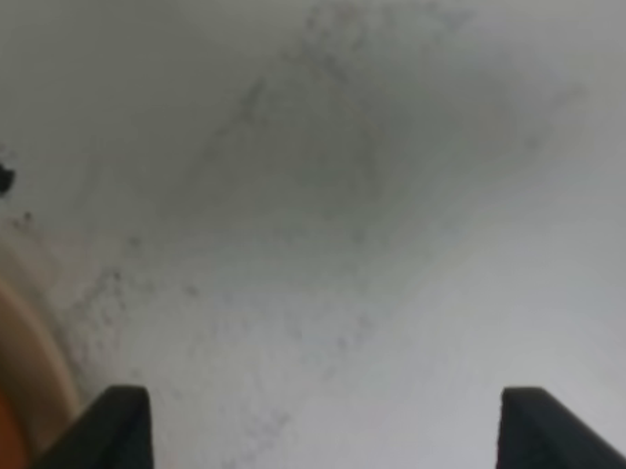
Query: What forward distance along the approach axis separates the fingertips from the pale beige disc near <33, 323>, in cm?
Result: 8.3 cm
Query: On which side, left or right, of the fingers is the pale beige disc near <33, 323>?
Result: Left
